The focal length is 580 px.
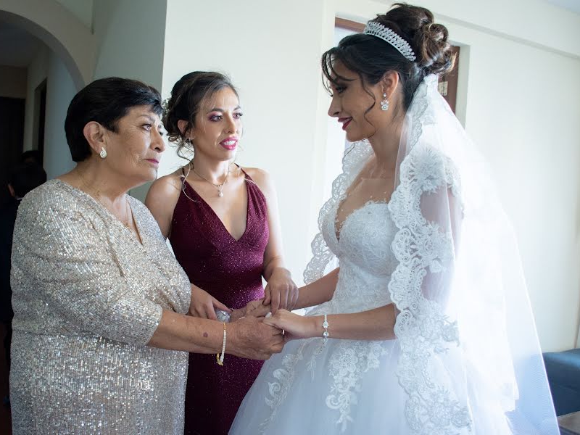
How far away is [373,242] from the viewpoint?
159 cm

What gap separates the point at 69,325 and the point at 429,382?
2.90 ft

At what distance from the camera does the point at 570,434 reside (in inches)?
62.0

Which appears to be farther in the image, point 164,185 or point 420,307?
point 164,185

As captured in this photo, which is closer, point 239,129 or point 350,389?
point 350,389

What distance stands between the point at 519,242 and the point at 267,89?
8.39 ft

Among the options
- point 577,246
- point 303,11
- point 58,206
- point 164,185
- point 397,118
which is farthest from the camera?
point 577,246

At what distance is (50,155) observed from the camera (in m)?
6.13

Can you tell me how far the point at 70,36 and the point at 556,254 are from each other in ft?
13.2

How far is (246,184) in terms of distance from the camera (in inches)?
91.8

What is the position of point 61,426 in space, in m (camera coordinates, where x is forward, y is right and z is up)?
(1.45, -0.56, -0.52)

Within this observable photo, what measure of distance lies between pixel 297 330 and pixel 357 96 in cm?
68

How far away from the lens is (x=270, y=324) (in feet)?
5.49

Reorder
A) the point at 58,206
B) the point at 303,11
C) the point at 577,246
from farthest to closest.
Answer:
1. the point at 577,246
2. the point at 303,11
3. the point at 58,206

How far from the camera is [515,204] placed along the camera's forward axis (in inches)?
176

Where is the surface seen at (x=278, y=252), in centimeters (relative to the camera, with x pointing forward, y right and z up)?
(233, -5, -14)

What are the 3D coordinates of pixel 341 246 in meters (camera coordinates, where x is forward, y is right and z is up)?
(1.73, 0.15, -0.09)

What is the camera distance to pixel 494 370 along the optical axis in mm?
1552

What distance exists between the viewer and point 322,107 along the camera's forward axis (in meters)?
3.36

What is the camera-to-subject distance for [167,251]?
172 cm

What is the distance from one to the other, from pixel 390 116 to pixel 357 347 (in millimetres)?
654

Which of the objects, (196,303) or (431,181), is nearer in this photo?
(431,181)

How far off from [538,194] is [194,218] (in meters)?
3.36
